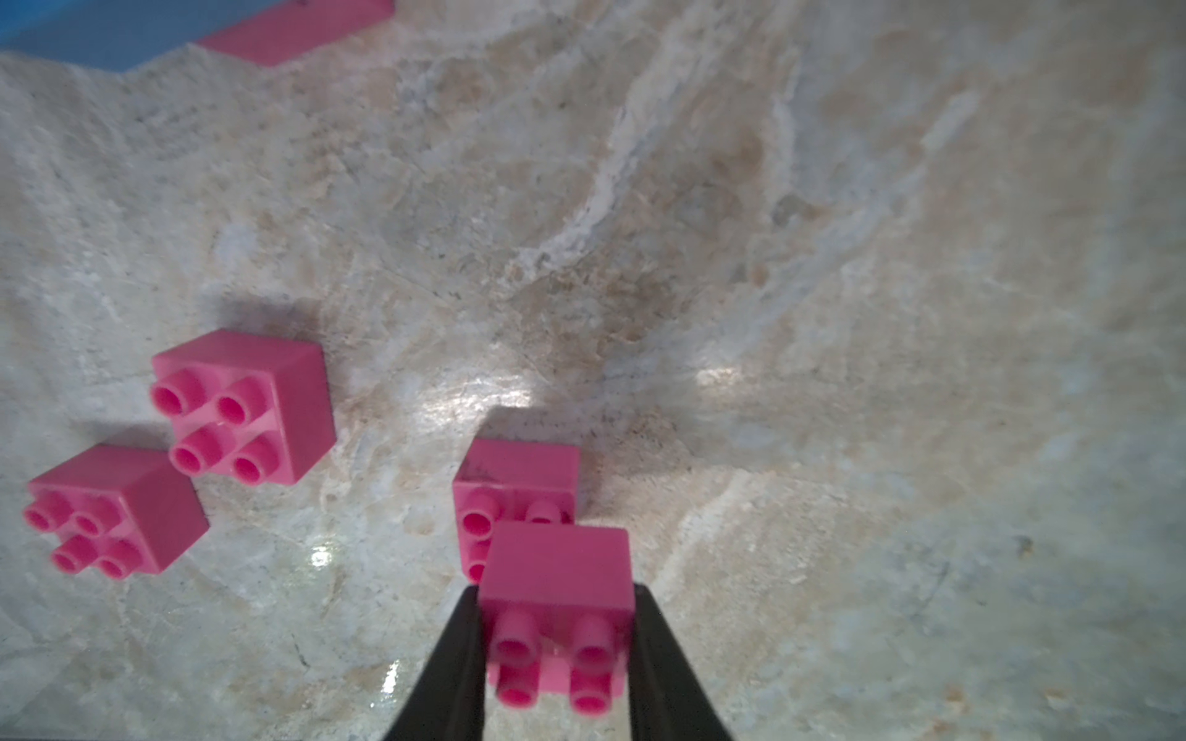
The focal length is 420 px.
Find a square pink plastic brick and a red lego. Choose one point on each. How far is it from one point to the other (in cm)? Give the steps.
Square pink plastic brick: at (117, 502), depth ≈ 12.2 cm
Red lego: at (558, 588), depth ≈ 8.4 cm
Gap in the image plane ≈ 13.0 cm
Depth gap = 12.2 - 8.4 = 3.8 cm
Distance = √(gap in the image plane² + depth gap²) = √(13.0² + 3.8²) = 13.5 cm
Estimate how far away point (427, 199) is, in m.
0.098
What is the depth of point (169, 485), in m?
0.134
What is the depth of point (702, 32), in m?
0.080
